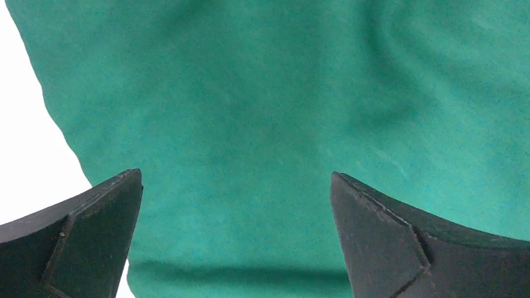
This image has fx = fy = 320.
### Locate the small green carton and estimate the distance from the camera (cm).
I don't see the small green carton anywhere in the frame.

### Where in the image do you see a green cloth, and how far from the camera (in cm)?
(x=282, y=85), 17.1 centimetres

